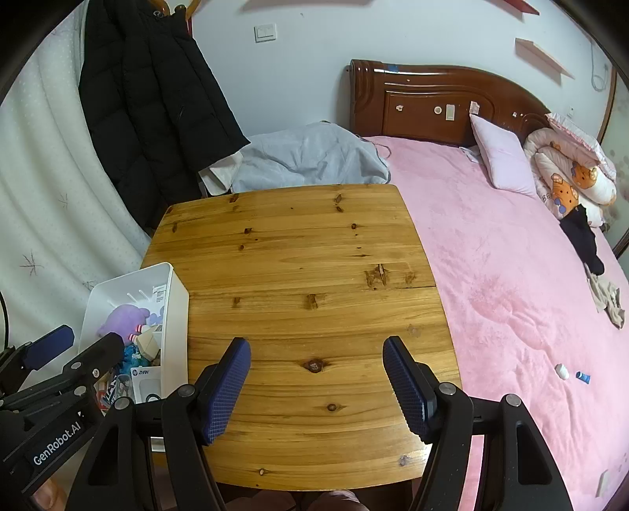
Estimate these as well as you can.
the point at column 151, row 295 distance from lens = 42 cm
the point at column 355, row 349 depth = 36 cm
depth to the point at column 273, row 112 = 93 cm
